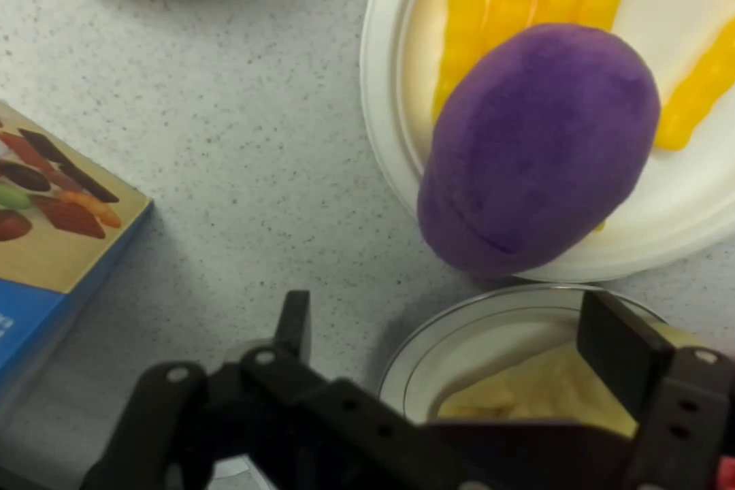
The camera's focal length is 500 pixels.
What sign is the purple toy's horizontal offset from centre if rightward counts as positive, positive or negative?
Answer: positive
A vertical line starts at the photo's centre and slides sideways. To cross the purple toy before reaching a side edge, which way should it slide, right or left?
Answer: right
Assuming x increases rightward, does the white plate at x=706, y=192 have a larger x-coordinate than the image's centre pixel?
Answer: yes
